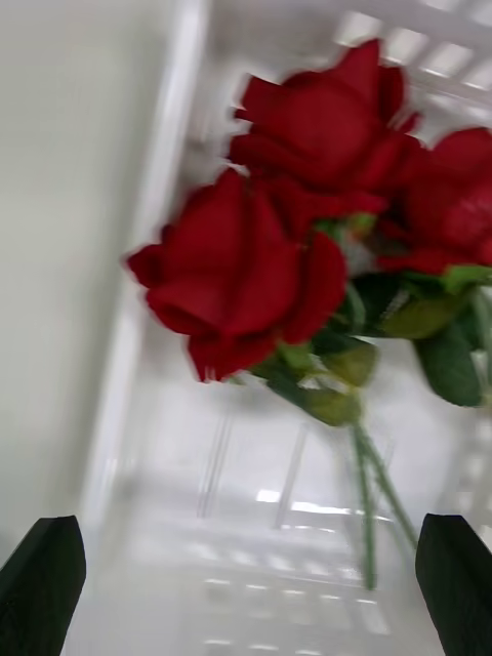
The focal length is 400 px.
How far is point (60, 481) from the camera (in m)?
0.25
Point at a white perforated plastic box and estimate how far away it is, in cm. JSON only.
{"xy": [185, 516], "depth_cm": 25.4}
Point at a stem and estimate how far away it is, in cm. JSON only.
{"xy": [369, 559], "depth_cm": 27.0}
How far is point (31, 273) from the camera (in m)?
0.23
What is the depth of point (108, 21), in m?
0.22
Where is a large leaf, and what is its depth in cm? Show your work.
Position in the image: (448, 363)
Edge pixels: (436, 334), (465, 406)
Span in pixels = √((465 − 436)² + (406 − 334)²) = 78 px
Real span ≈ 4.0 cm
Distance from the camera = focal length × real span ÷ span in pixels = 400 × 4.0 ÷ 78 = 20.5 cm
